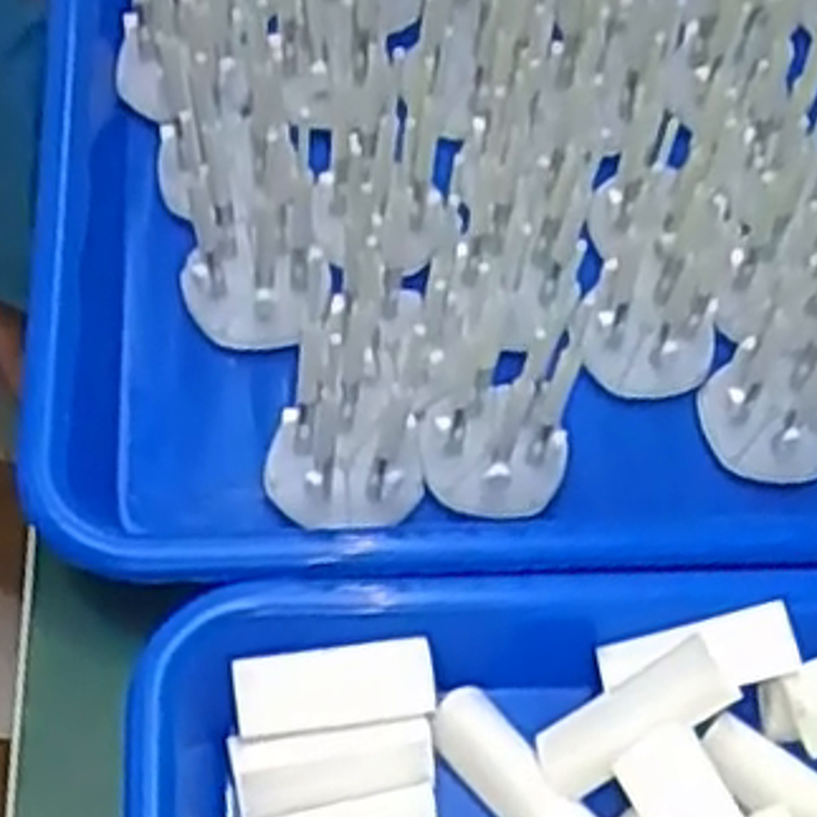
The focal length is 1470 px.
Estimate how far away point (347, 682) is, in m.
0.335
